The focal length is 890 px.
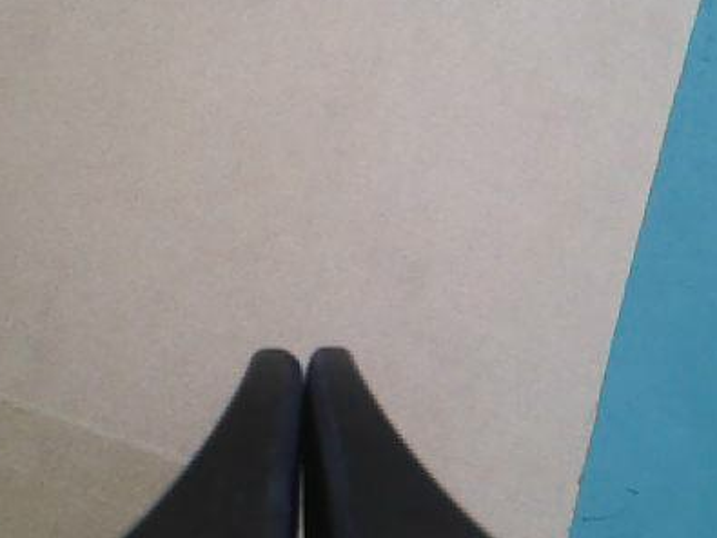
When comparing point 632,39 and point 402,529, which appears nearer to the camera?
point 402,529

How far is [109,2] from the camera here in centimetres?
30.5

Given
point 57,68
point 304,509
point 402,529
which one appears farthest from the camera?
point 57,68

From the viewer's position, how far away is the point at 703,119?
0.345m

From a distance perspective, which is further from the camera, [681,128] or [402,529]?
[681,128]

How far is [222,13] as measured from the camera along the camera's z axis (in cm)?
31.3

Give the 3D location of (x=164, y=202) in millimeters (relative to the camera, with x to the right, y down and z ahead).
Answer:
(-66, -22, 300)

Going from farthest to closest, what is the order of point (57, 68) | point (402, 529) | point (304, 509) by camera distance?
point (57, 68) → point (304, 509) → point (402, 529)

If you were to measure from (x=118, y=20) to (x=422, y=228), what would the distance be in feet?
0.425

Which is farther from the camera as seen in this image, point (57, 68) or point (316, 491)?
point (57, 68)

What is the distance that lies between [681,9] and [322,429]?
11.97 inches

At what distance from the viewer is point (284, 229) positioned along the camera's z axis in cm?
30.7

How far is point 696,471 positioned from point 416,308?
10.8 centimetres

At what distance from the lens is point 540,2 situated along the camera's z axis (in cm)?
33.7

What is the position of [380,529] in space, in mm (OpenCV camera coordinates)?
(2, 22, 80)

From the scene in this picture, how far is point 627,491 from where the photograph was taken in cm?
31.7

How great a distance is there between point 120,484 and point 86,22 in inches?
6.12

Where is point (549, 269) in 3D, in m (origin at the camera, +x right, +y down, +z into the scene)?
(0.067, 0.000, 0.323)

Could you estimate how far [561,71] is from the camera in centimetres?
33.5

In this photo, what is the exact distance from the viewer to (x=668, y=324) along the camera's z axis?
33.0 cm

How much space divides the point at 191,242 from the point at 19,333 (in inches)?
2.44

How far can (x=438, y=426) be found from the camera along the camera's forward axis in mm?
307

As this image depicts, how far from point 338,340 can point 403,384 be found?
0.026 meters
